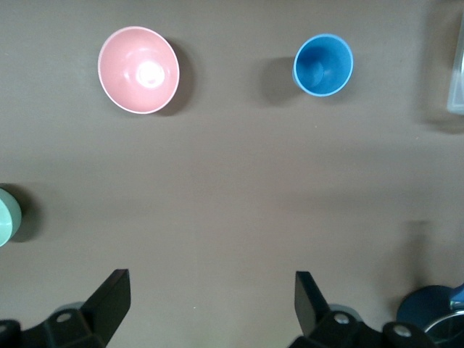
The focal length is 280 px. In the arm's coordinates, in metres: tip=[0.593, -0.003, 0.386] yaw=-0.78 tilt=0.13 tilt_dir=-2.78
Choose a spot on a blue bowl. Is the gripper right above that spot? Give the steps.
Blue bowl: pixel (324, 61)
Going straight down, the gripper lands at: (237, 158)
Offset right in the image ≈ 0.149 m
Offset up in the image ≈ 0.171 m
Image right, in the arm's axes = (cos(yaw), sin(yaw)) = (cos(-0.78), sin(-0.78)) = (0.711, -0.703)
Image up, in the arm's axes = (-sin(yaw), cos(yaw)) = (0.703, 0.711)
Move = offset right · image right + offset up · image up = 0.149 · (0.711, -0.703) + 0.171 · (0.703, 0.711) = (0.226, 0.017) m
New position = tip + move = (0.593, -0.003) + (0.226, 0.017) = (0.819, 0.014) m
Length of the move = √(0.226² + 0.017²) = 0.227 m
Lined up (within 0.02 m)? 0.227 ≥ 0.02, so no
